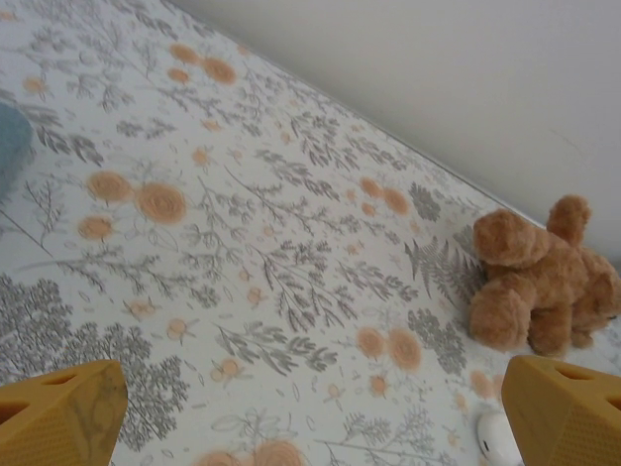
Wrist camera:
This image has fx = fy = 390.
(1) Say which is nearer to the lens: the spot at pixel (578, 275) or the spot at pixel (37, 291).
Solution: the spot at pixel (37, 291)
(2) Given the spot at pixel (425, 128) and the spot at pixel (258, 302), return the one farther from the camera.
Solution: the spot at pixel (425, 128)
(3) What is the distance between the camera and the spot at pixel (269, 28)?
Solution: 21.0 inches
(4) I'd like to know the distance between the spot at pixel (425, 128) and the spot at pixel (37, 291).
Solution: 22.6 inches
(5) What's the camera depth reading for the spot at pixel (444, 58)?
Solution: 21.4 inches
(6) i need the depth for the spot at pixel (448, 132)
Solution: 25.1 inches
